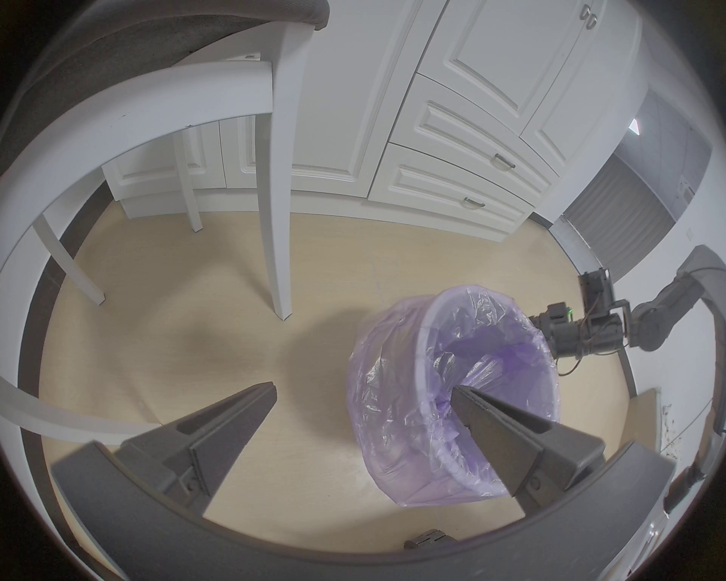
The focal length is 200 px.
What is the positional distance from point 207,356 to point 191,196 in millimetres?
376

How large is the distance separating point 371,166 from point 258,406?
560 millimetres

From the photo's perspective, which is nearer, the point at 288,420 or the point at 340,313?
the point at 288,420

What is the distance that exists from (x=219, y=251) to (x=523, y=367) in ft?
2.138

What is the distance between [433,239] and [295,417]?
69.7 centimetres

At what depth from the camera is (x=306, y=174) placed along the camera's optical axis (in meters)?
0.459

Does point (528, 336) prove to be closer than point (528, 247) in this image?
Yes

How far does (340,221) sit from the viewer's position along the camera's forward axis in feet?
1.968

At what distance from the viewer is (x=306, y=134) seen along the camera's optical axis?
0.367 meters

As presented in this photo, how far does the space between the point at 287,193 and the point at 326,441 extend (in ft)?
1.209

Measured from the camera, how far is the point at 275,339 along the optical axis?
35.5 centimetres

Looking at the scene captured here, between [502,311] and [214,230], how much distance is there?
2.150 feet

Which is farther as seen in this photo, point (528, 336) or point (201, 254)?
point (201, 254)

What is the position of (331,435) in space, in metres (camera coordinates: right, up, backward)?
(-0.055, -0.248, -0.288)

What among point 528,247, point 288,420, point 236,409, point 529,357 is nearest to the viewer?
point 236,409

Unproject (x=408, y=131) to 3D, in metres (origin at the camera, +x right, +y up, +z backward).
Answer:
(0.114, 0.397, -0.395)

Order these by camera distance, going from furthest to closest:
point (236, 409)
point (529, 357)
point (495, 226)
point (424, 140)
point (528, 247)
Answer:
point (528, 247) → point (495, 226) → point (424, 140) → point (529, 357) → point (236, 409)

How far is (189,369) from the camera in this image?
0.269 meters

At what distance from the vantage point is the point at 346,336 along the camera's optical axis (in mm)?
404

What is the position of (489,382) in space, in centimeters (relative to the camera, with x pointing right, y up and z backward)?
(18.9, -13.5, -24.6)

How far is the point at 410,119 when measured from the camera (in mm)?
369

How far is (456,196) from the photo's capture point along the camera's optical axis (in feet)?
1.954

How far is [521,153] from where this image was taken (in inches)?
17.79
